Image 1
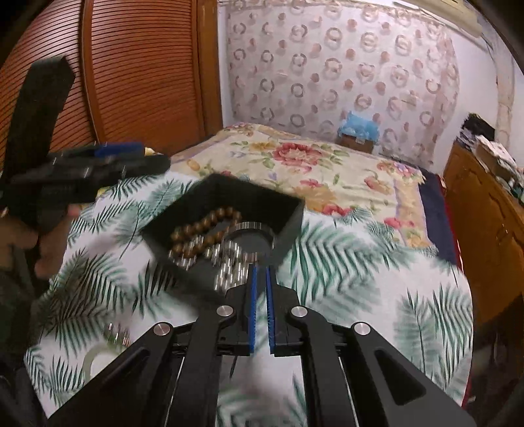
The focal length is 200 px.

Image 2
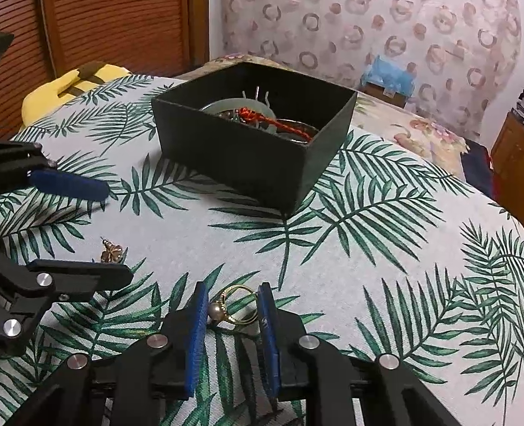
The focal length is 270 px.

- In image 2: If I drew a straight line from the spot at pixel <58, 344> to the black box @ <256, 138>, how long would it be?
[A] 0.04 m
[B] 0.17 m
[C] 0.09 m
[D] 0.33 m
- B
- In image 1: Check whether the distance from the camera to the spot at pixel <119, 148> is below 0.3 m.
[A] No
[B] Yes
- B
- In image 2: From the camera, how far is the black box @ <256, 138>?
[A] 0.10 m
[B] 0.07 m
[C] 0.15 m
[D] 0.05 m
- C
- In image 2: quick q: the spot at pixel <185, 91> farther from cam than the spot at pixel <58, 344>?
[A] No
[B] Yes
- B
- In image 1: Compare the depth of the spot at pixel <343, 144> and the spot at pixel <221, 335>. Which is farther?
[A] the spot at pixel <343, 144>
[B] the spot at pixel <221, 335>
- A
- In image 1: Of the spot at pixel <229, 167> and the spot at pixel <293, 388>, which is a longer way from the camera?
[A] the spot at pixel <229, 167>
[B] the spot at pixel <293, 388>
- A
